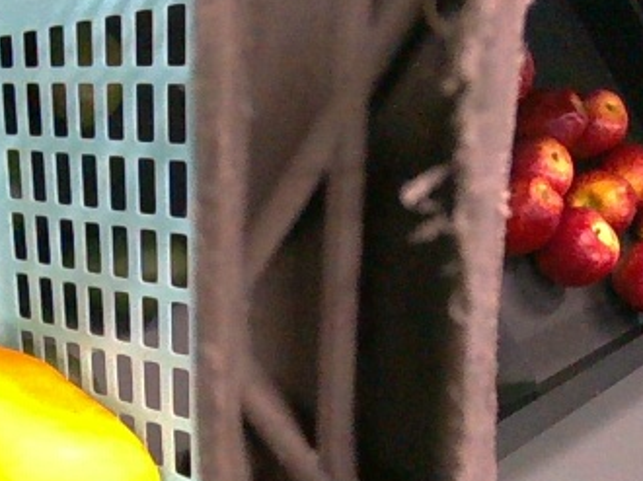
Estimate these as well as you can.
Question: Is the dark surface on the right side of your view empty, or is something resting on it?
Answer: It isn't empty; a group of red fruits is resting on it.

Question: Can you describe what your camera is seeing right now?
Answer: A light blue plastic basket with rectangular slots is on the left with a bright yellow rounded object in front of it, a rough greyish-brown ribbed structure stands in the middle, and a cluster of red apple-like fruits sits on a dark surface to the right.

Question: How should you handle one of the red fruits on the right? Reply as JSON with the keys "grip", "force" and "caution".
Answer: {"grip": "close around opposite sides of a single fruit", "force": "gentle", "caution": "avoid bruising it or knocking the neighbouring fruits so they roll"}

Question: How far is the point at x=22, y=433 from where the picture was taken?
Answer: 10.6 inches

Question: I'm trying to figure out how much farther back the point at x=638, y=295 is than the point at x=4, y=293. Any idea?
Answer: 21.8 inches

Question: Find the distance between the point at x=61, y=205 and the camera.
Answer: 11.9 inches

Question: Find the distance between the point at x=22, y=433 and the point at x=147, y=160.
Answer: 4.3 inches

